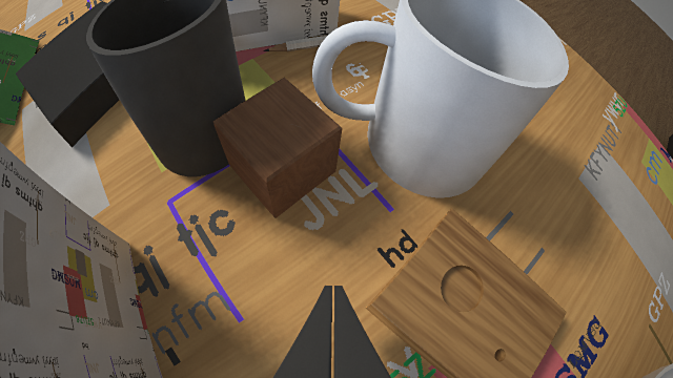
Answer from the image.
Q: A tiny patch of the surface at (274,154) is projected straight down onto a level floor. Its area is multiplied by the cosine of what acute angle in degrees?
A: 0 deg
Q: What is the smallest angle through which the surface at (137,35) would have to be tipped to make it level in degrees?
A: 90 deg
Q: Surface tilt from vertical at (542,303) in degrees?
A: 90 deg
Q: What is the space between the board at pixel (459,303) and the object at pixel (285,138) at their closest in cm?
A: 7 cm
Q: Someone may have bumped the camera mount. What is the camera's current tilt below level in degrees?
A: 63 deg
